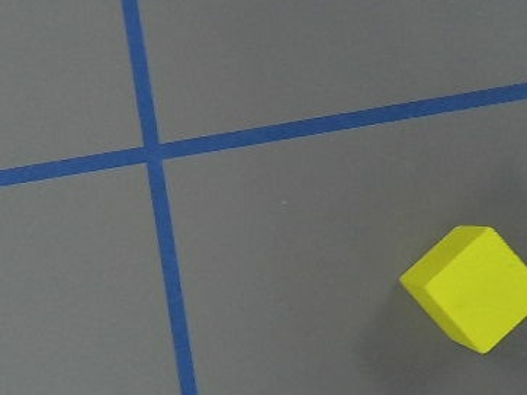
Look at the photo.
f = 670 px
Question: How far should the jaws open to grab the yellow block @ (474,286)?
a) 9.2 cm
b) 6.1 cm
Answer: b) 6.1 cm

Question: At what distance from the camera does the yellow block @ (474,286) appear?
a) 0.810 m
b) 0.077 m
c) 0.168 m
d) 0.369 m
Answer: d) 0.369 m

